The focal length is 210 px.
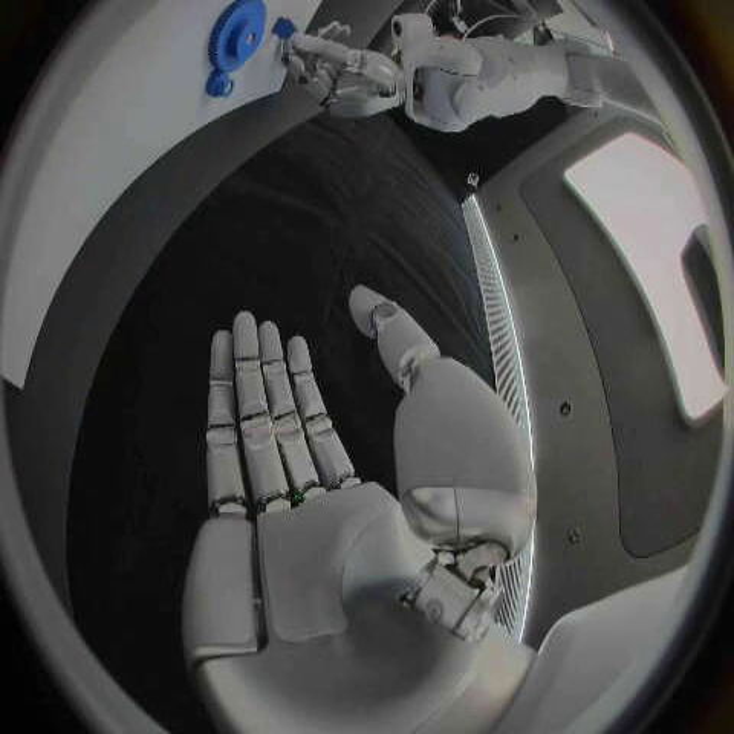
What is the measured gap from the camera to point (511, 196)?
1.742 metres

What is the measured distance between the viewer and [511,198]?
1744mm

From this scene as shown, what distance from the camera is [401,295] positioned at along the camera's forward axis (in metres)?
0.957

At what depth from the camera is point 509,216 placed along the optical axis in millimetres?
1761

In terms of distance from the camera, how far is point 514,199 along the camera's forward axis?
5.574 ft
